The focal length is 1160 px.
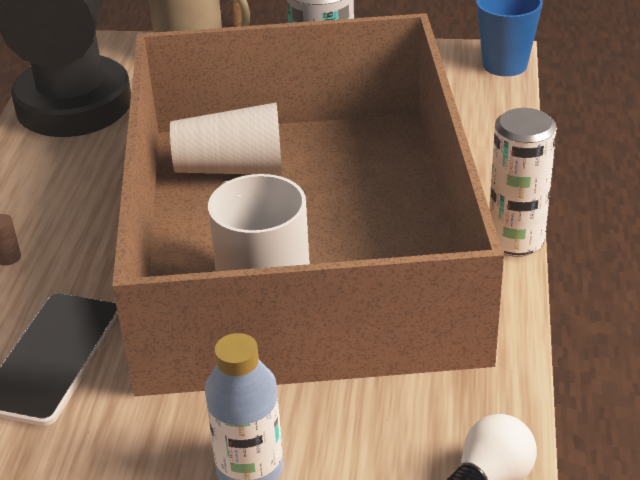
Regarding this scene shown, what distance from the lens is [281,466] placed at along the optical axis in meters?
0.883

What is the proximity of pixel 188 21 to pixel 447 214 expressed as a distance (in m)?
0.413

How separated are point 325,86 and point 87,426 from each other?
0.481 m

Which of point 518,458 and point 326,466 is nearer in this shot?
point 518,458

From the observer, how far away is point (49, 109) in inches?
49.11

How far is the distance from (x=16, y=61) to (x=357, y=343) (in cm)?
195.1

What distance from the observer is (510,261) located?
107.3 cm

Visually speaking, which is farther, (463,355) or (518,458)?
(463,355)

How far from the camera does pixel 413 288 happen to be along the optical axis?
0.906 meters

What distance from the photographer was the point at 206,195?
3.832ft

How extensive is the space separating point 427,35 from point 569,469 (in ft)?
2.564

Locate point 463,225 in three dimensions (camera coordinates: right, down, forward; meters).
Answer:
(0.127, -0.013, 1.027)

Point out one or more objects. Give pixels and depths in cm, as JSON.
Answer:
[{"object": "phone", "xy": [53, 357], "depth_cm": 98.5}]

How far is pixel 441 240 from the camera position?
1097 mm

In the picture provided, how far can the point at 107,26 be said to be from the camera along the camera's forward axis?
9.173 feet

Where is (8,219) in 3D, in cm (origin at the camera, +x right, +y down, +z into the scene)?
(-29.0, -1.9, 108.2)

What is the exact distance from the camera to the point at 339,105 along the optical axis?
1.258m
